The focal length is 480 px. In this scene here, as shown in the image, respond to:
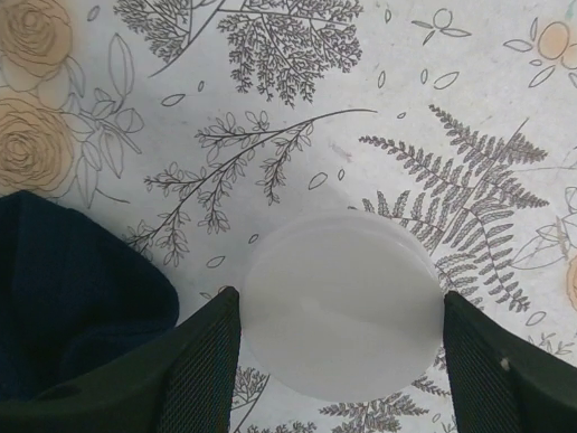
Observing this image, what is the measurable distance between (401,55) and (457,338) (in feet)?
0.337

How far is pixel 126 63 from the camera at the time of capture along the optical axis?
7.05 inches

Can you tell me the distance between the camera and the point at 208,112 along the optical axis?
18.1 centimetres

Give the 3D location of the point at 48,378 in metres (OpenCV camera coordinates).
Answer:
(-0.086, 0.059, 0.183)

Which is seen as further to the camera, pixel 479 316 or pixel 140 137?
pixel 140 137

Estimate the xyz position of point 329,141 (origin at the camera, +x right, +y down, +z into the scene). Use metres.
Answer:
(0.016, -0.028, 0.180)

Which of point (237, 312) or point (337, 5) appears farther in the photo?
point (337, 5)

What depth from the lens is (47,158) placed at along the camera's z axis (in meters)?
0.190

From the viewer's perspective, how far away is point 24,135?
0.618 ft

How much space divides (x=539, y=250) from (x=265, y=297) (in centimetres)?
11.7

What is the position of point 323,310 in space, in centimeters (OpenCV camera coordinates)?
(1.0, 2.7, 13.6)

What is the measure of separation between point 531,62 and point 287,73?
89 millimetres

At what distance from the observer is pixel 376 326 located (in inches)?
5.34

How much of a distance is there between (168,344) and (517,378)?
6.8 centimetres

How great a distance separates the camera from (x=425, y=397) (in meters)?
0.203

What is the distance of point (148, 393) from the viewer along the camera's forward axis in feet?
0.260

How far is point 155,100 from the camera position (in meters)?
0.181

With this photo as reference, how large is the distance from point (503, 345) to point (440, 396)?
124 mm

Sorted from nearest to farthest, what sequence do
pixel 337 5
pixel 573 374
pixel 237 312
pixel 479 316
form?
pixel 573 374
pixel 479 316
pixel 237 312
pixel 337 5

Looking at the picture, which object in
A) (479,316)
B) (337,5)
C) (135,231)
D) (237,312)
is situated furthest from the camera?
(135,231)

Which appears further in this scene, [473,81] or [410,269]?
[473,81]

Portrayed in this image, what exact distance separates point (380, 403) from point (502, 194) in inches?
4.10

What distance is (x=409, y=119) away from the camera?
175 mm
